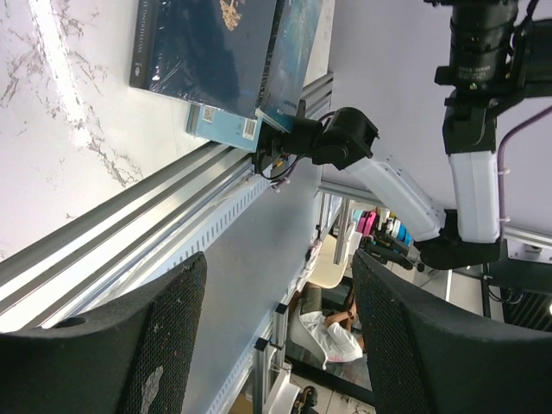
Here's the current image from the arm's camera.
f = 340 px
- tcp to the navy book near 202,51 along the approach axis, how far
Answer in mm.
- I'd say 212 millimeters.
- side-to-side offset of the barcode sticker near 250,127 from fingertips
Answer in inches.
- For the barcode sticker near 250,127: 1.5 inches left.
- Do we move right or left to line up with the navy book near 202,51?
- Going by the photo, left.
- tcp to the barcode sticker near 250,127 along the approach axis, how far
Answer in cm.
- Approximately 28.9 centimeters.
